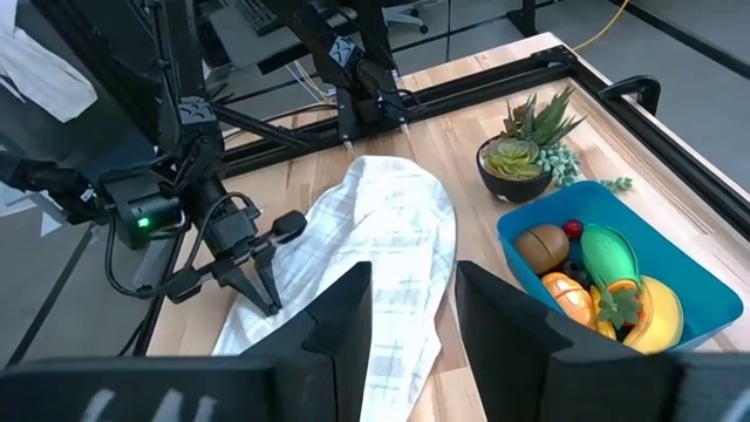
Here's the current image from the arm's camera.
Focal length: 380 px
(1) Which horizontal side of the robot's hand does the small red berry occupy in the photo?
Solution: Right.
(2) Out of reach or not: with a 0.6 m straight-line reach from the fingertips, is the yellow banana out of reach? (Y/N)
Solution: N.
(3) If someone slid the yellow banana over to the small red berry, would it travel up or down in the frame?
Solution: Up.
(4) Is the gripper's fingertip position short of the small red berry after moving 0.2 m forward? (Y/N)
Solution: Y.
